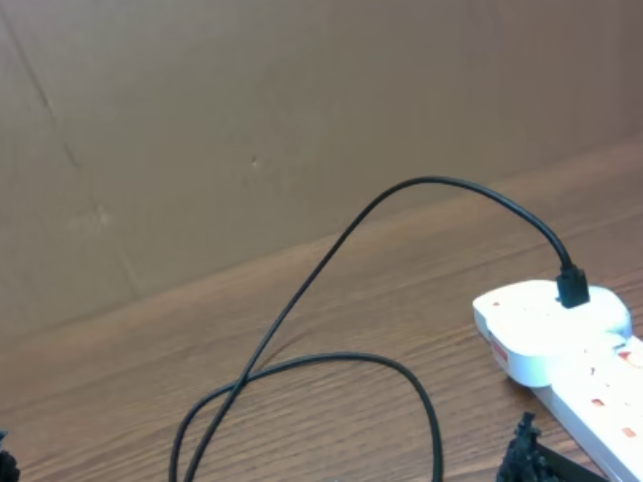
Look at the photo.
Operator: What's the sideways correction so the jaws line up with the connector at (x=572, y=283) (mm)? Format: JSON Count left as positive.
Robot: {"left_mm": -178}
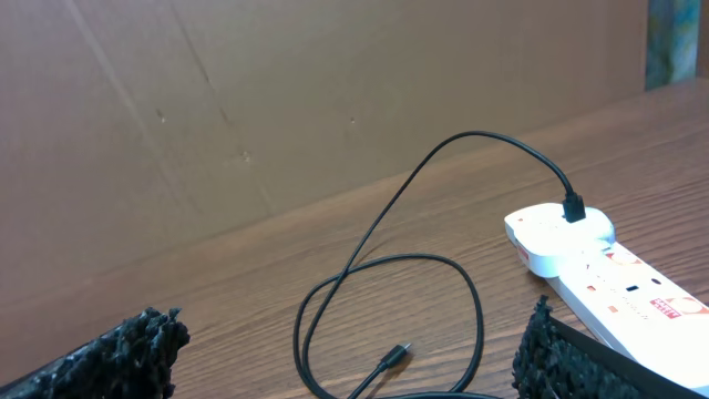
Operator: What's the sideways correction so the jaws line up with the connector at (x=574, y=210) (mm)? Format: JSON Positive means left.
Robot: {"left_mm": -178}
